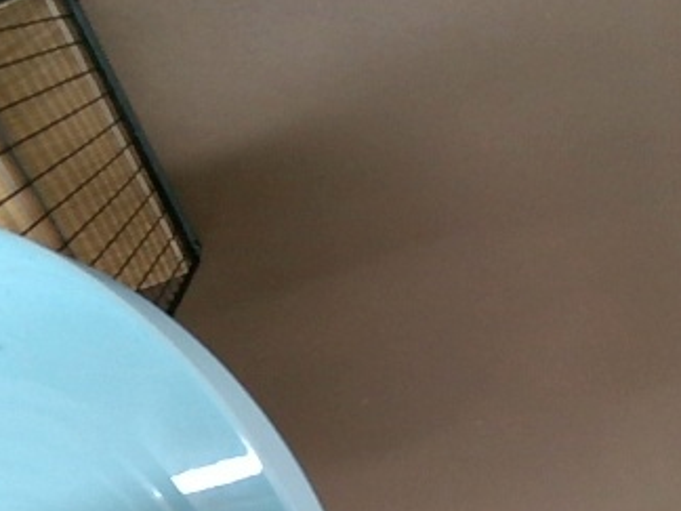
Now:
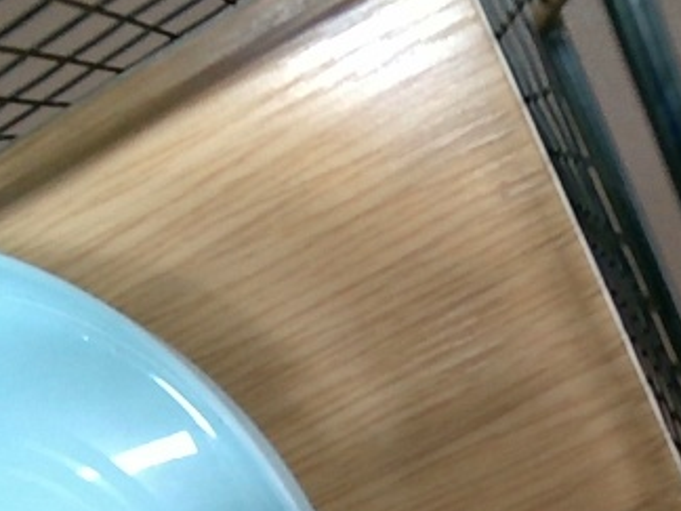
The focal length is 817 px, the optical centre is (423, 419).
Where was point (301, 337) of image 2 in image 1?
out of view
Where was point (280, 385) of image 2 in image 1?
out of view
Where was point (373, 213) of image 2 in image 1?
out of view
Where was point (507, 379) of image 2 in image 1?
out of view
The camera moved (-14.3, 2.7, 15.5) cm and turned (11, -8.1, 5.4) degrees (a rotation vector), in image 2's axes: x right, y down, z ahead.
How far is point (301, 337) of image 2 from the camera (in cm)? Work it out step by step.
In image 1: out of view, so can't triangulate
Depth by eye ≈ 18.7 cm
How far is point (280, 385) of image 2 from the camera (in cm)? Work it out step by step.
In image 1: out of view, so can't triangulate
Depth by eye ≈ 19.1 cm
